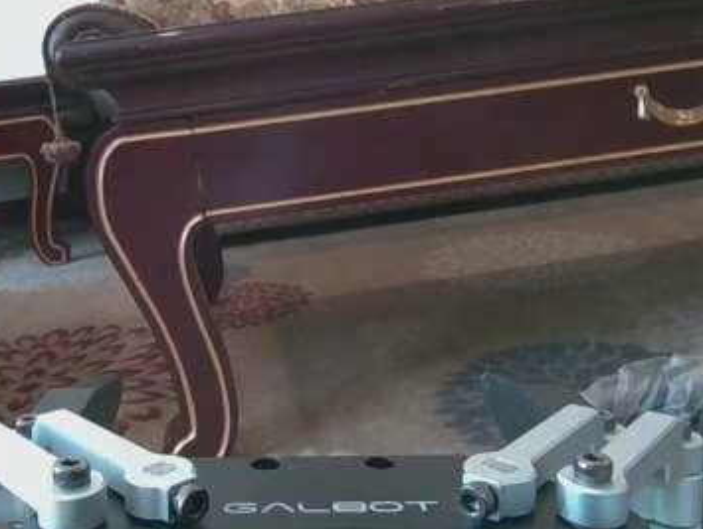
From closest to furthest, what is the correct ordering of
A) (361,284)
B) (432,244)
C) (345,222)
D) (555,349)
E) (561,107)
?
(561,107)
(555,349)
(361,284)
(432,244)
(345,222)

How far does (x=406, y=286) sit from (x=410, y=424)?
1.901 ft

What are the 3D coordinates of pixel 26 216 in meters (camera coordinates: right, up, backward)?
(-1.142, 0.165, -2.637)

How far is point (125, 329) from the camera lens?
1462mm

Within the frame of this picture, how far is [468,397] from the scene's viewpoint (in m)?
1.068

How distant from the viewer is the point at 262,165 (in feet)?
2.734

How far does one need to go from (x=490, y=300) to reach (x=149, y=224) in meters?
0.773

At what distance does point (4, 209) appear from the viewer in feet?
8.566

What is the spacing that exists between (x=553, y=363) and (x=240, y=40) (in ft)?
2.149

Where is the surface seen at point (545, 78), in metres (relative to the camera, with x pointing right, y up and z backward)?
(0.211, 0.205, -0.871)

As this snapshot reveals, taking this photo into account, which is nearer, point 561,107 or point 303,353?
point 561,107

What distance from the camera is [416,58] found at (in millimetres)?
833

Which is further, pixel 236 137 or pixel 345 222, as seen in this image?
pixel 345 222

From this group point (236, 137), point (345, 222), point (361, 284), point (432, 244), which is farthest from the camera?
point (345, 222)

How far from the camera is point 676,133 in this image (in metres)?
0.923

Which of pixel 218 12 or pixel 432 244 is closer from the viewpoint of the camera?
pixel 432 244

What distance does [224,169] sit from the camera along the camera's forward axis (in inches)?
32.53

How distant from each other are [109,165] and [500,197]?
4.870 feet

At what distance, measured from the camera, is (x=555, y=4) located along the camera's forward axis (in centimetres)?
82.6

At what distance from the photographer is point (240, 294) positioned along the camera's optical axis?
5.342 feet

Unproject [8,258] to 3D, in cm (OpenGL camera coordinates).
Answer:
(-98.9, 1.5, -216.5)

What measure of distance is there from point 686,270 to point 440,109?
83.2cm

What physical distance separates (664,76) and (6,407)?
39.61 inches
